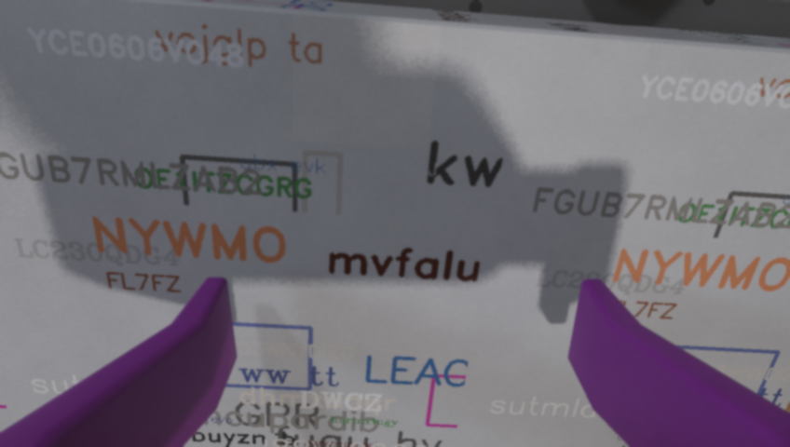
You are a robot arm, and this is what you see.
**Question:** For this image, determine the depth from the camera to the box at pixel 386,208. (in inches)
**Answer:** 5.0 in from the camera.

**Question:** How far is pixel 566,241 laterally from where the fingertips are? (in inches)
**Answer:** Roughly 1.6 in to the right for pixel 566,241.

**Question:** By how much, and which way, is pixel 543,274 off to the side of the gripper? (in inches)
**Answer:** Approximately 1.4 in to the right.

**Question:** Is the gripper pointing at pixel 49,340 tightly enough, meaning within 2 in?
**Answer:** no

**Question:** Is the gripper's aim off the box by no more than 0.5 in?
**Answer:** no

